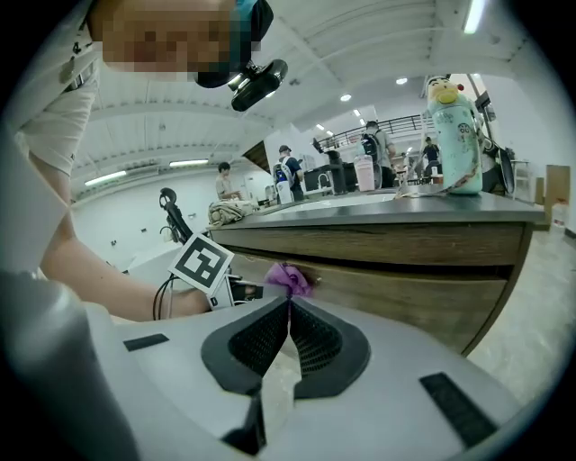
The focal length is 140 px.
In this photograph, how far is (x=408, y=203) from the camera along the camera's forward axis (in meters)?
0.147

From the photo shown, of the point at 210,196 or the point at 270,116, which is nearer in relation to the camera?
the point at 270,116

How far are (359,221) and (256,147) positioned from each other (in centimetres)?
481.8

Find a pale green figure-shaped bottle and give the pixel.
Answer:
[454,103]

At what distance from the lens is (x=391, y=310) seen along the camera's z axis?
163 millimetres

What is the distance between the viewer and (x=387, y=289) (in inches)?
6.35

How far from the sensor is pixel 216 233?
1.509 feet

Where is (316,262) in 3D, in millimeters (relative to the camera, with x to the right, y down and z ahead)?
(49, 58, 239)

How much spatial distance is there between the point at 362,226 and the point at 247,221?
254mm

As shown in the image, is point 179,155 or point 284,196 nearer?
point 284,196

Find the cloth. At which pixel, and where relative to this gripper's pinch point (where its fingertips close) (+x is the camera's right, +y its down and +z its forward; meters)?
[288,278], offset (0.006, 0.033, 0.127)

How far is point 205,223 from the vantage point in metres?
4.788

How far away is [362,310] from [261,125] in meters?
3.932

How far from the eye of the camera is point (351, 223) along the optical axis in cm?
16.3

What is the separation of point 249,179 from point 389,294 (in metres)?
5.786

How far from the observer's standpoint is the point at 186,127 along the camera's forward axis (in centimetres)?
218.7

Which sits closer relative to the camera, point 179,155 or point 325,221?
point 325,221

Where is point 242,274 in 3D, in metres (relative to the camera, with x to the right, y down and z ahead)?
(-0.154, 0.146, 0.431)

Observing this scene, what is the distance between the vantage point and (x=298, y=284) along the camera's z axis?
9.36 inches
